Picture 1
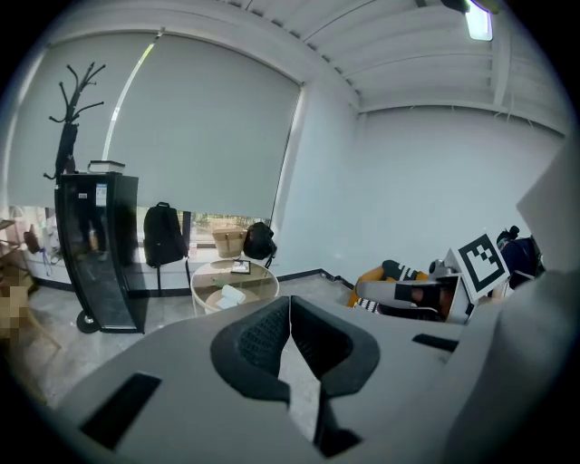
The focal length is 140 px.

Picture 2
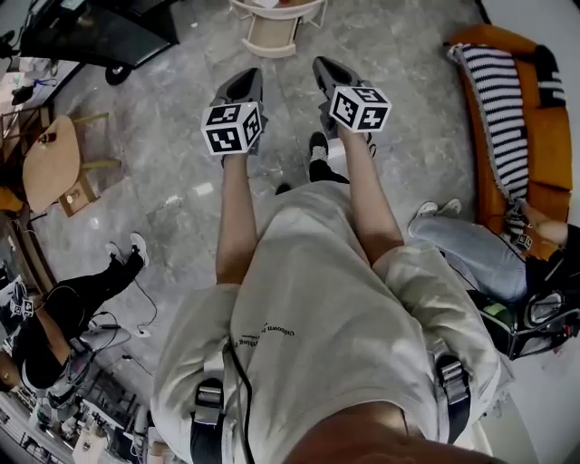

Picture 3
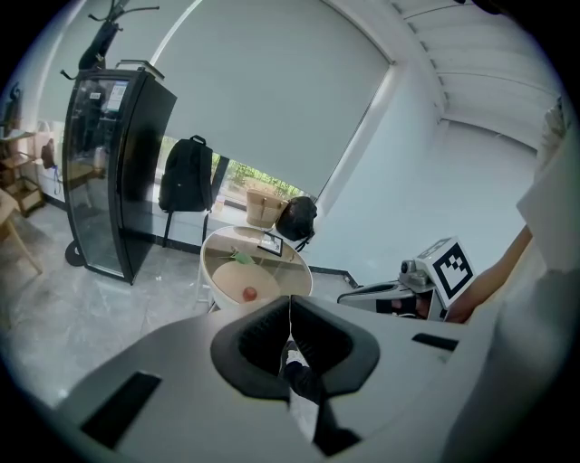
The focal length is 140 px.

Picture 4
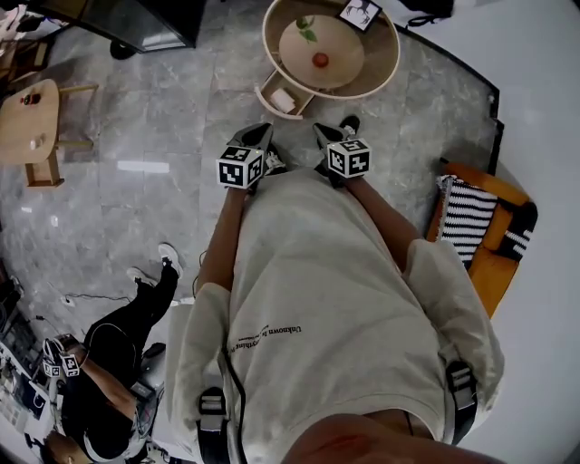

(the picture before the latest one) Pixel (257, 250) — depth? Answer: The estimated depth of pixel (257, 250) from the camera is 0.80 metres.
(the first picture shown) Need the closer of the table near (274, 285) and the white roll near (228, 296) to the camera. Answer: Looking at the table near (274, 285) and the white roll near (228, 296), the camera sits closer to the white roll.
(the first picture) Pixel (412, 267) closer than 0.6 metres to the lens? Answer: No
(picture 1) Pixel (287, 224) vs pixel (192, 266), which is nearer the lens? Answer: In the comparison between pixel (287, 224) and pixel (192, 266), the closer to the camera is pixel (192, 266).
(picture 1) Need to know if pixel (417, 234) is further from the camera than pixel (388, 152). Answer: No
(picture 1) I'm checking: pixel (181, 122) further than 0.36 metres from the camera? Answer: Yes
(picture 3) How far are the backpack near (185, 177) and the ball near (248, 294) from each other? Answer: The straight-line distance between the backpack near (185, 177) and the ball near (248, 294) is 0.87 metres.
